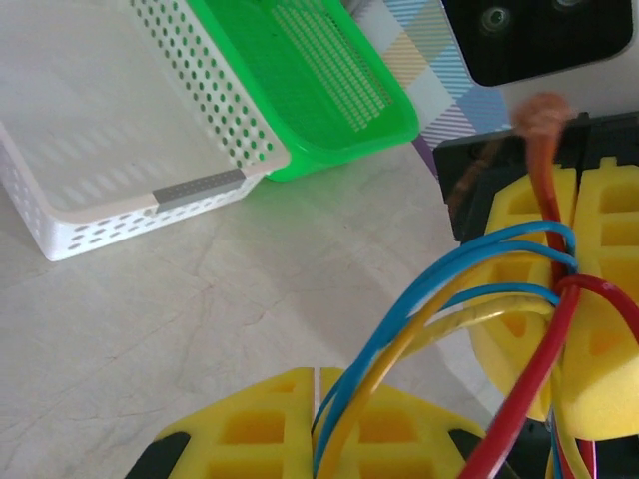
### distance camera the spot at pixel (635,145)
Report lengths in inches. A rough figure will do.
4 in

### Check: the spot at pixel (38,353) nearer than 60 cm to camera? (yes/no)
Yes

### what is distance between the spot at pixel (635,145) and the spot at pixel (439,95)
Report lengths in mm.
692 mm

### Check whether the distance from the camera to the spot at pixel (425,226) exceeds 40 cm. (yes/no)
Yes

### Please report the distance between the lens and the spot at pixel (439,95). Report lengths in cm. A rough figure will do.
73 cm

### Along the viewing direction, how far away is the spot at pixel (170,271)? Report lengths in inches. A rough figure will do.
13 in

